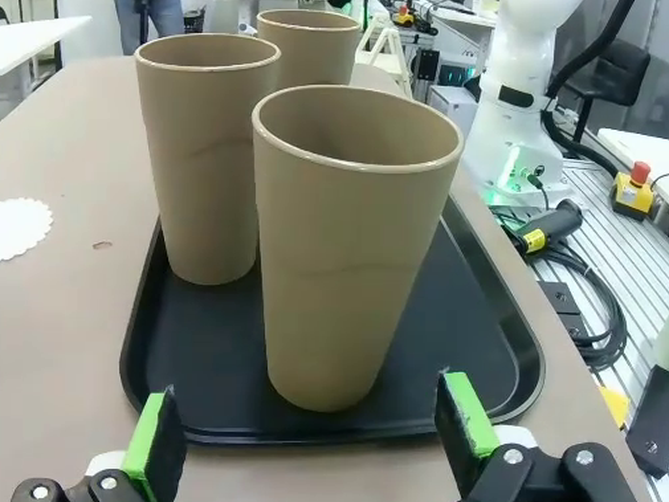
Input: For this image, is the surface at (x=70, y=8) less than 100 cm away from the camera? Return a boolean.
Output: false
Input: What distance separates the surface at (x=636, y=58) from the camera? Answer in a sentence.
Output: In camera coordinates, the surface at (x=636, y=58) has a depth of 241.4 cm.
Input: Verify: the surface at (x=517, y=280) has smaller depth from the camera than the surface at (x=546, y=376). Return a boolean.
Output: false
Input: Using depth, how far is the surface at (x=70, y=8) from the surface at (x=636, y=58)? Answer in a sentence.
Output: A straight line from the surface at (x=70, y=8) to the surface at (x=636, y=58) would be 341.0 cm long.
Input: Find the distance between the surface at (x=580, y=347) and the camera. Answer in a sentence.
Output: From the viewpoint of this photo, the surface at (x=580, y=347) is 50.1 cm away.
